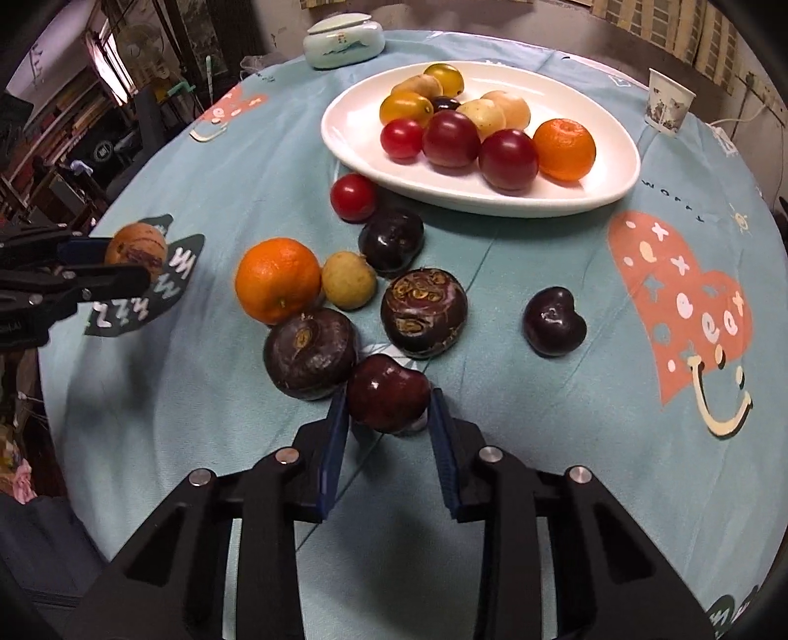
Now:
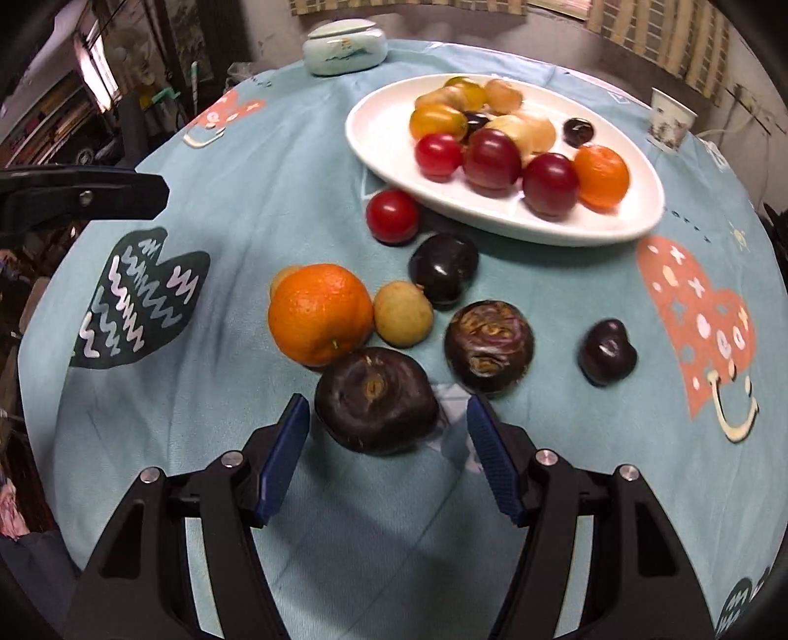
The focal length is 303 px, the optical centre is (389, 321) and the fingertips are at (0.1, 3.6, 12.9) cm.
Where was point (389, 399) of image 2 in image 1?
[311, 348]
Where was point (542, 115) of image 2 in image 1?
[518, 97]
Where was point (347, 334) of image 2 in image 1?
[292, 294]
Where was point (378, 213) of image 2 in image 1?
[339, 195]
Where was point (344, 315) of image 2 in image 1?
[287, 278]
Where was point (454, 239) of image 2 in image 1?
[401, 214]
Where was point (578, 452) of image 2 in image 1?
[515, 425]
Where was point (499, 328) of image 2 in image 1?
[427, 292]
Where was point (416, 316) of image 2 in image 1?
[353, 280]
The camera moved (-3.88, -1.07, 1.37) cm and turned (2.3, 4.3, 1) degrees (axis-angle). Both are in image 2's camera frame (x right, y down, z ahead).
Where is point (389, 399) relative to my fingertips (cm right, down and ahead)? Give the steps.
Match in image 1: (311, 348)
Lens distortion: small
With the camera's turn undone = (311, 348) rotated by (-2.3, -4.3, -1) degrees = (286, 363)
Disparity in x = 286 - 389 = -103 px
Pixels from centre = 286 - 389 = -103 px
Depth = (focal length * move right - pixels from centre * move ahead) / disparity = (303 * (-3.88) - (-103) * 1.37) / (-103) = (-1175.64 - (-141.11)) / (-103) = -1034.53 / (-103) = 10.0 cm
Right of the camera = (x - centre x) * depth / focal length = (389 - 389) * 10.0 / 303 = 0.0 cm
Down from the camera = (y - centre y) * depth / focal length = (399 - 321) * 10.0 / 303 = 2.6 cm
Offset = (right, down, depth) - fingertips = (0.0, 2.6, 10.0) - (0.1, 3.6, 12.9) = (-0.1, -1.0, -2.9) cm
Between the fingers? maybe
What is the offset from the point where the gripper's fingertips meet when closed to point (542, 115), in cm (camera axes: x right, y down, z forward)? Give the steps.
Match in image 1: (518, 97)
Lens distortion: too large to triangulate
Estimated depth ≈ 17.9 cm
Right of the camera ≈ 12.3 cm
Down from the camera ≈ -16.6 cm
Offset = (right, down, depth) - fingertips = (12.3, -16.6, 17.9) - (0.1, 3.6, 12.9) = (12.2, -20.2, 5.0) cm
Between the fingers? no
